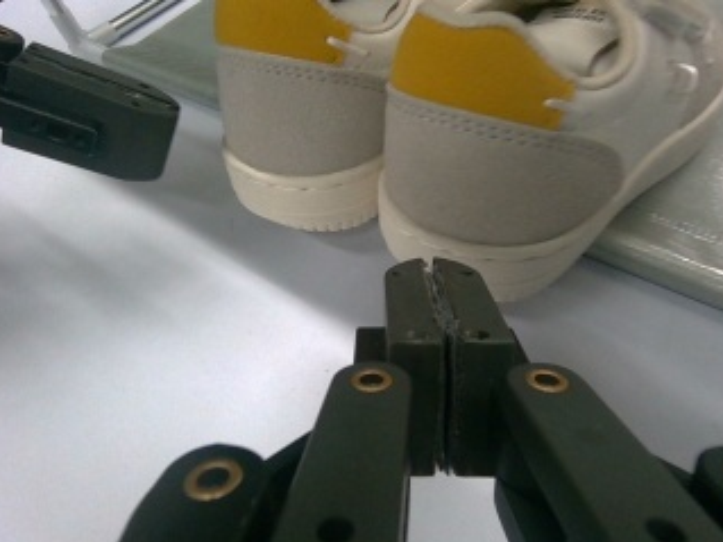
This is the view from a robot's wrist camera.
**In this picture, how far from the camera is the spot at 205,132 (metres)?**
0.238 m

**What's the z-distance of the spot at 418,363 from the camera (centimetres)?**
7.4 cm

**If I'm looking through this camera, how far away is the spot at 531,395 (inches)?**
2.5 in

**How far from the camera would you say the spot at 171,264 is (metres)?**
0.192 m

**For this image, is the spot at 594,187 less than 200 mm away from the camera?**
Yes

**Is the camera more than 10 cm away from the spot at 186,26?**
Yes

